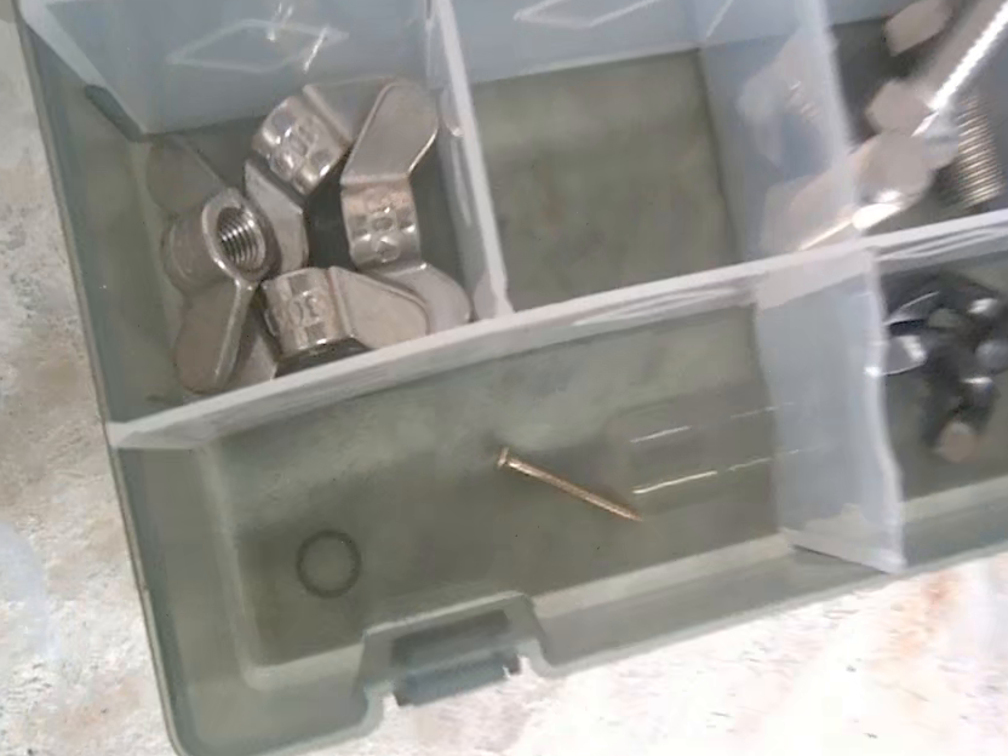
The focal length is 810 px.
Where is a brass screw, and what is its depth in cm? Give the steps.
Location: (505, 463)
Edge pixels: (498, 456), (639, 514)
Span in the image = sqrt((639 - 498)**2 + (514 - 456)**2) = 152 px
Real span ~ 3.9 cm
Distance from the camera = focal length * real span / span in the image = 810 * 3.9 / 152 = 20.8 cm
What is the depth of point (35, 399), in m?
0.192
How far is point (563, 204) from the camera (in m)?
0.209
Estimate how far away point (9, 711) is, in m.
0.191
